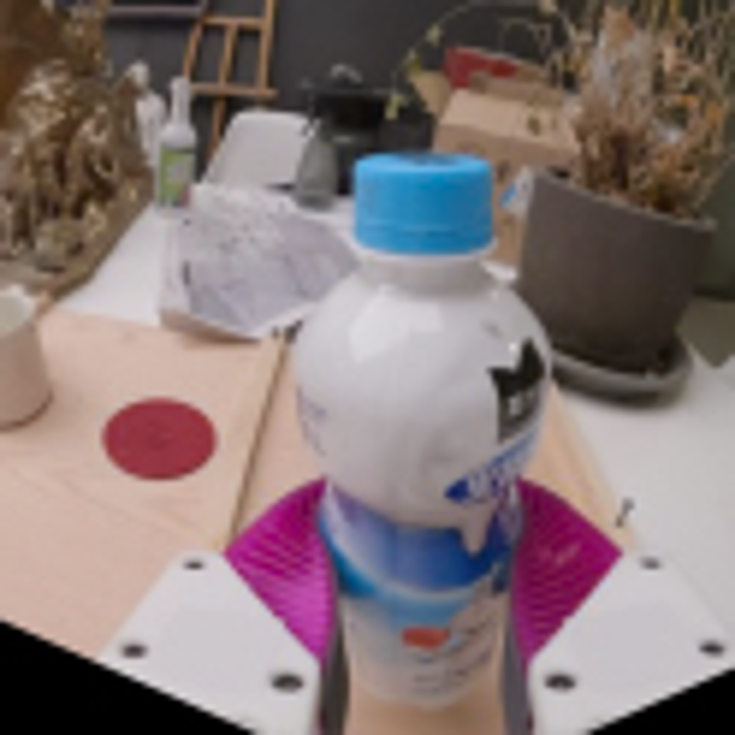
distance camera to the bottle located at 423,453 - 0.09 meters
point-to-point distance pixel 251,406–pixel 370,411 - 0.32 meters
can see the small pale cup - Yes
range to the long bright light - Not in frame
